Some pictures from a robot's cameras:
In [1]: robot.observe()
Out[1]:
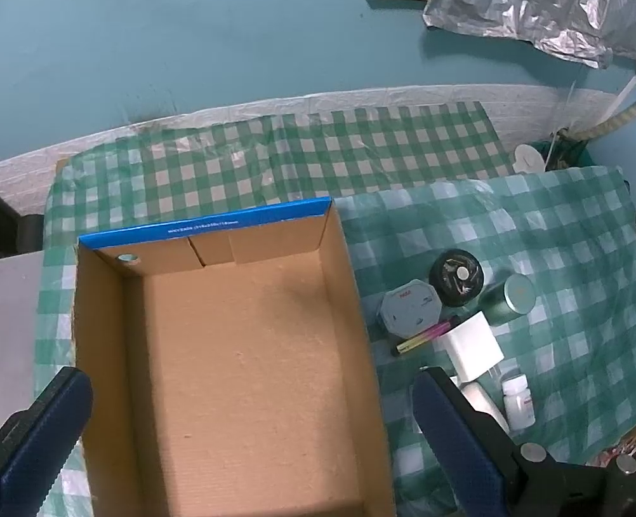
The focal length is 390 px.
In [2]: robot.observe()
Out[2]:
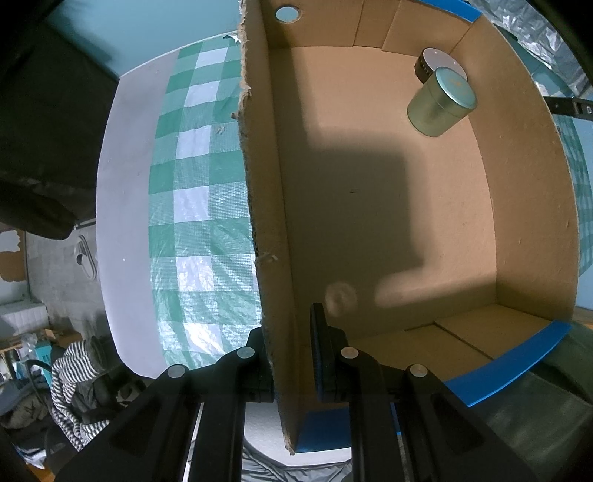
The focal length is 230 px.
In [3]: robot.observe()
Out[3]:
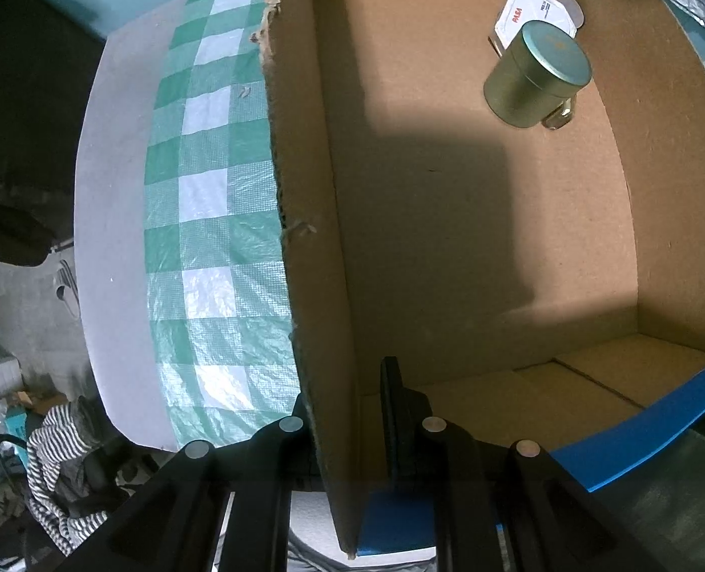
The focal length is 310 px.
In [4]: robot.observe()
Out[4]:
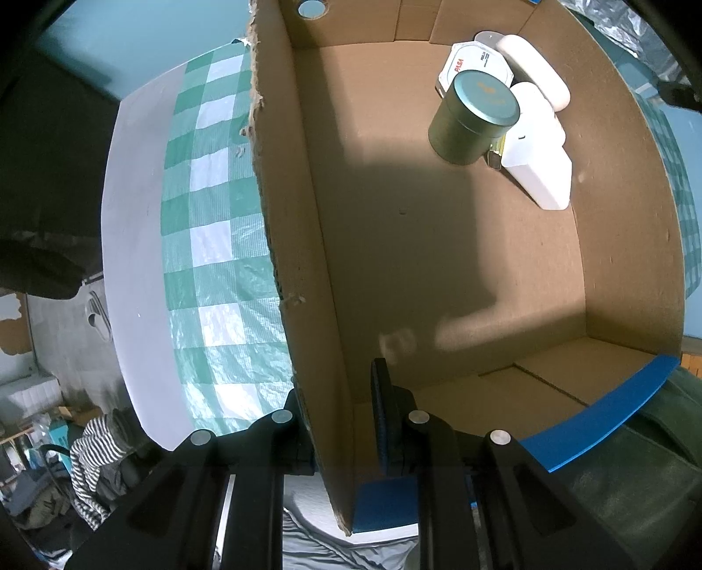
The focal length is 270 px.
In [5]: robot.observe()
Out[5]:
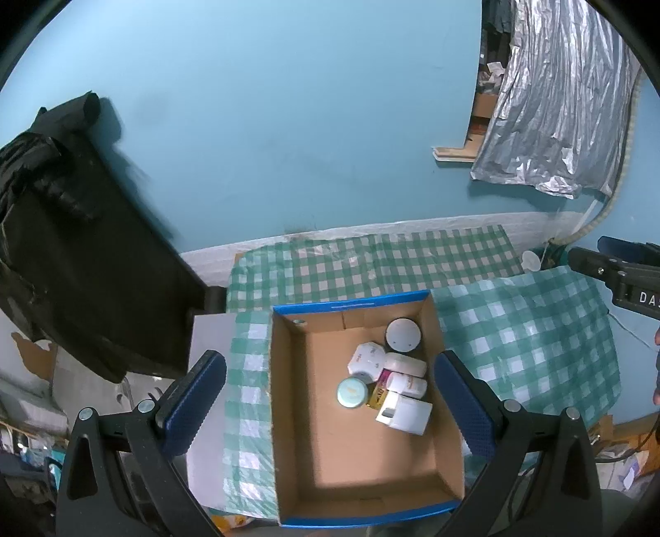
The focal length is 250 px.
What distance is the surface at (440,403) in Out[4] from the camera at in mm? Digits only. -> 147
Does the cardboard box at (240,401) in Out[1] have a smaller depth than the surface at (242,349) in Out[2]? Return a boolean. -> False
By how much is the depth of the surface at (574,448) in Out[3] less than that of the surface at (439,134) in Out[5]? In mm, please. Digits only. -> 519
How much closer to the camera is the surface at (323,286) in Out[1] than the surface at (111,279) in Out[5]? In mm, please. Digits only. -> 148
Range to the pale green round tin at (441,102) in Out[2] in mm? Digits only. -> 122
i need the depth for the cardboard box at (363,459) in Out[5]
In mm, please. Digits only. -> 316
